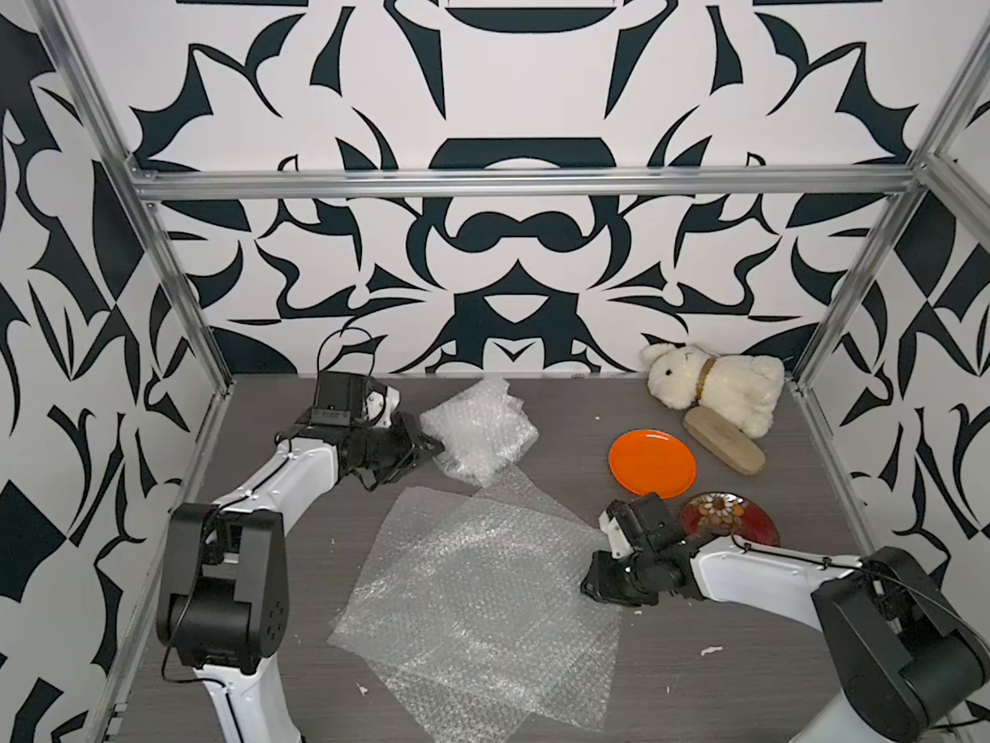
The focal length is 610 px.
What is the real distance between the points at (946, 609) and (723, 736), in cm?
42.7
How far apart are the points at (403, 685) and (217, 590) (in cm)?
40.6
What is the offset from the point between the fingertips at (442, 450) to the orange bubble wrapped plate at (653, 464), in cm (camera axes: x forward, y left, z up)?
14.4, -36.3, -2.7
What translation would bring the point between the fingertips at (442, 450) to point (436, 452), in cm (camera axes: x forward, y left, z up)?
-2.5, 0.7, -0.3
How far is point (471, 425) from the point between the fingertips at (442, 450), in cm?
6.0
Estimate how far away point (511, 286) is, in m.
1.113
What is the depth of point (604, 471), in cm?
108.0
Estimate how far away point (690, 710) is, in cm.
83.6
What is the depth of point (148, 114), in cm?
87.9
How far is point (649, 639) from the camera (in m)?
0.886
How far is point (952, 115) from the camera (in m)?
0.857
